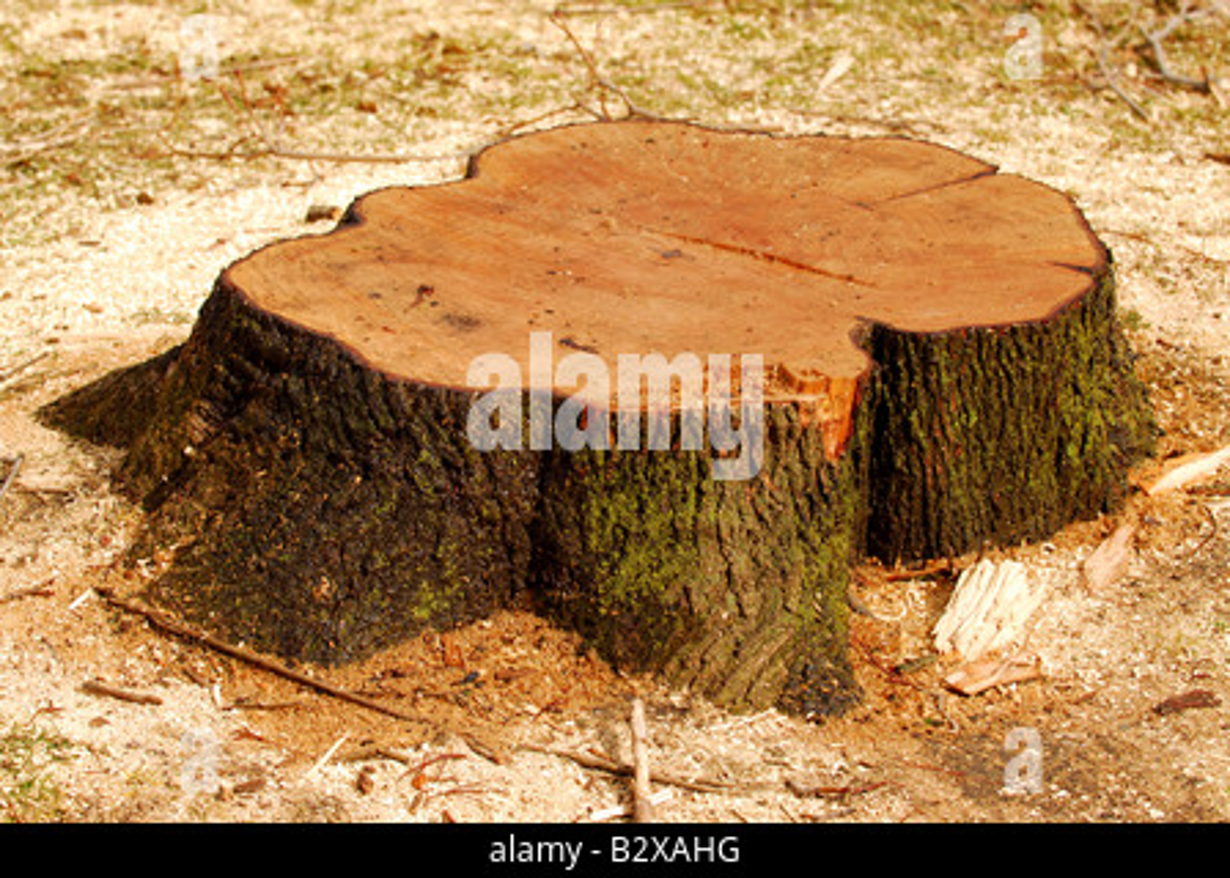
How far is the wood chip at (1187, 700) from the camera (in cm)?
345.1
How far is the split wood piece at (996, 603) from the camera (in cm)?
377.5
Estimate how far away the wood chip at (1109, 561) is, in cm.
401.6
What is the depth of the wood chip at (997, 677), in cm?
359.5
